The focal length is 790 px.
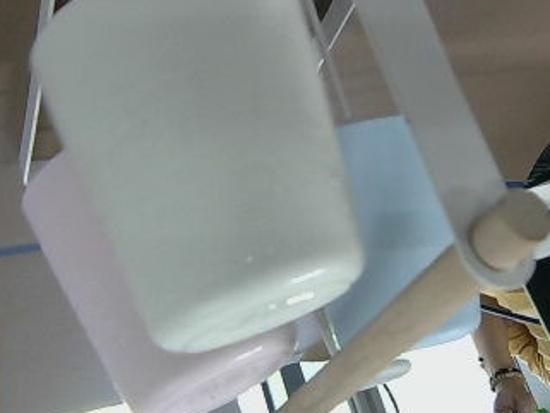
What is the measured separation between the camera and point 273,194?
184 mm

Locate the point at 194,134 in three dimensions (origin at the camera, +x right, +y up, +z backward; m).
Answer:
(-0.018, 0.017, -0.183)

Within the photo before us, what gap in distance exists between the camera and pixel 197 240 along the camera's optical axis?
182mm

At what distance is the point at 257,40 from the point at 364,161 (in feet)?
0.325

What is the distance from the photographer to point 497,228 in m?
0.169

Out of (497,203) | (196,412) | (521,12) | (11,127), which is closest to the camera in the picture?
(497,203)

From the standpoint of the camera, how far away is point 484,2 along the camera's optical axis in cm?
39.4

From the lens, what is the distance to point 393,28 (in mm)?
203

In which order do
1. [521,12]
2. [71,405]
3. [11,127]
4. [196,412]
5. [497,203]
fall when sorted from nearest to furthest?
[497,203], [196,412], [11,127], [521,12], [71,405]

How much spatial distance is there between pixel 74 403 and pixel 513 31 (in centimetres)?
57.3

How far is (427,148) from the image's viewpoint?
18.7 centimetres

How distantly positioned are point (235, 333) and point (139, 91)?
0.220 feet

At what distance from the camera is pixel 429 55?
7.91 inches

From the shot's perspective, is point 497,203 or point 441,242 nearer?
point 497,203

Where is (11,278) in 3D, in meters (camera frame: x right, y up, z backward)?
(-0.164, -0.044, -0.519)

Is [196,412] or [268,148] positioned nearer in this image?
[268,148]

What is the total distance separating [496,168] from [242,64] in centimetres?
6.6

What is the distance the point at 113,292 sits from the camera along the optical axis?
0.246 m

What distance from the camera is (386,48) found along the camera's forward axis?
19.9cm

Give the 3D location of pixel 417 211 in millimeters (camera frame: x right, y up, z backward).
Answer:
(51, -2, -281)

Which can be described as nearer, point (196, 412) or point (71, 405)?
point (196, 412)

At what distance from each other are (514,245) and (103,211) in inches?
3.82
